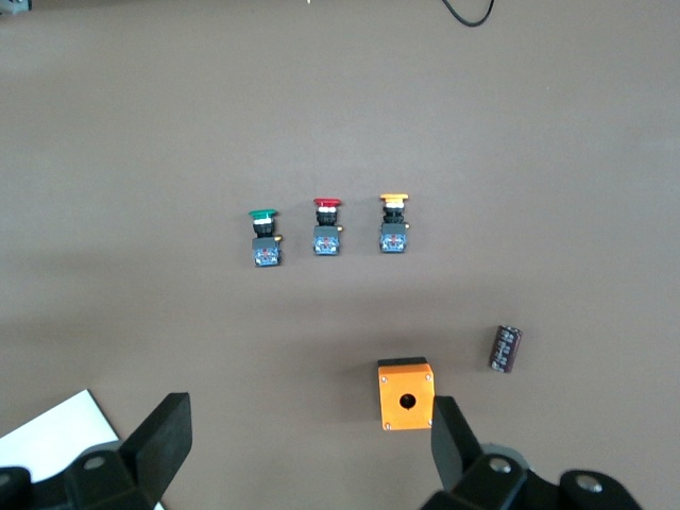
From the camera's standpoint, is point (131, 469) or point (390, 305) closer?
point (131, 469)

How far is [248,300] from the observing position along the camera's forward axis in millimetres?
609

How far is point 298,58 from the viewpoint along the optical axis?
0.573 metres

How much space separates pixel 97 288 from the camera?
618 millimetres

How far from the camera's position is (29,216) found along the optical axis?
0.613 m

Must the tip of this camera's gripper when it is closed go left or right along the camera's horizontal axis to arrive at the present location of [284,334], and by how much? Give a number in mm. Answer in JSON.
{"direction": "left", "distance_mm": 76}

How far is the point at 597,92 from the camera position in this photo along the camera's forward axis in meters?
0.557

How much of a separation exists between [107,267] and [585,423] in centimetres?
74.8

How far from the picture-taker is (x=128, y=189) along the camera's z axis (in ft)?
1.975

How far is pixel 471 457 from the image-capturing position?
0.370 feet

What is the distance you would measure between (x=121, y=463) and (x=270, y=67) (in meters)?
0.568

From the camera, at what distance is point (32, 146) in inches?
23.73

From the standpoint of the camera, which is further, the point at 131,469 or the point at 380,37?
the point at 380,37

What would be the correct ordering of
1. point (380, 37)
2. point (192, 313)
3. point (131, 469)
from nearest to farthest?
point (131, 469), point (380, 37), point (192, 313)

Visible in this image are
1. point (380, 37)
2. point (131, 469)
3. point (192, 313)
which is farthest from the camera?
point (192, 313)

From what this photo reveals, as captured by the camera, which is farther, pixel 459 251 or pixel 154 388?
pixel 154 388

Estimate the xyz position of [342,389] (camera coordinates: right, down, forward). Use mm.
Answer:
(0, 198, 614)

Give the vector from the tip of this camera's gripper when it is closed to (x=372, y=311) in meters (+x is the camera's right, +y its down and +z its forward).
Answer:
(0.054, 0.021, 0.437)

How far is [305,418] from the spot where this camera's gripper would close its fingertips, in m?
0.495

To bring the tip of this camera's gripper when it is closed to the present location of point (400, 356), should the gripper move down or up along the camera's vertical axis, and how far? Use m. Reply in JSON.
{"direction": "down", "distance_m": 0.087}

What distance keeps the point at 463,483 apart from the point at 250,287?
0.534 meters

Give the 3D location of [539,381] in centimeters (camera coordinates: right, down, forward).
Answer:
(28.8, 18.4, 59.8)

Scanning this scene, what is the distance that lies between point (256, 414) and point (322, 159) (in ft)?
1.293

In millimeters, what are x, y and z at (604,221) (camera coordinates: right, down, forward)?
(367, -49, 573)

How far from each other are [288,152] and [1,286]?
19.21 inches

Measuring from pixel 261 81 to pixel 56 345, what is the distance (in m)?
0.509

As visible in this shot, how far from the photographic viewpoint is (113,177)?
601mm
